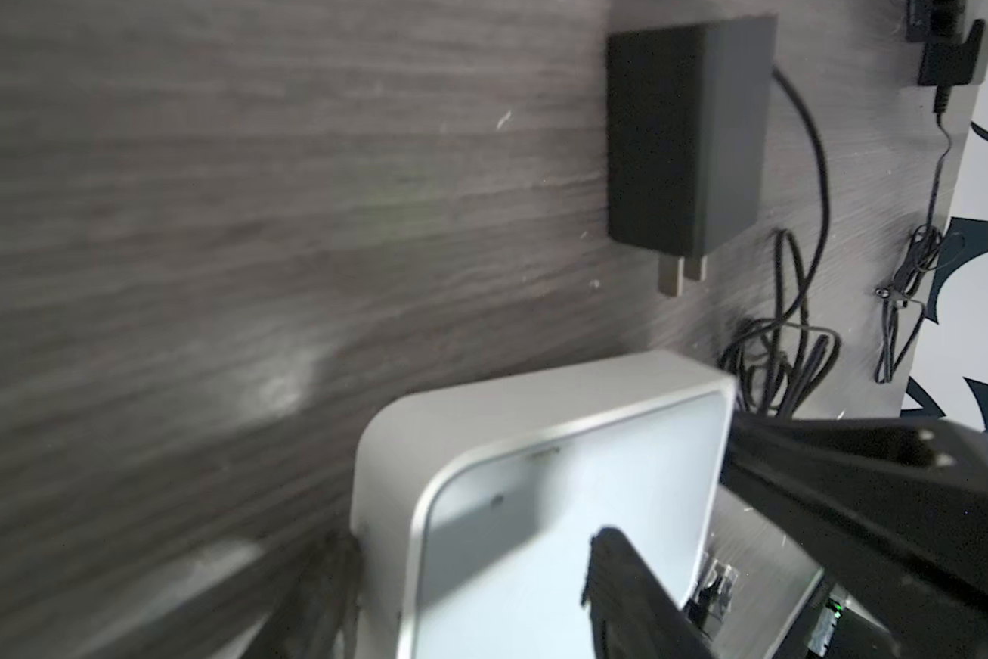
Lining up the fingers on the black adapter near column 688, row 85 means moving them 4.7 centimetres right and 7.2 centimetres up.
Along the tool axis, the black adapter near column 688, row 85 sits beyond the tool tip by 5.0 centimetres.
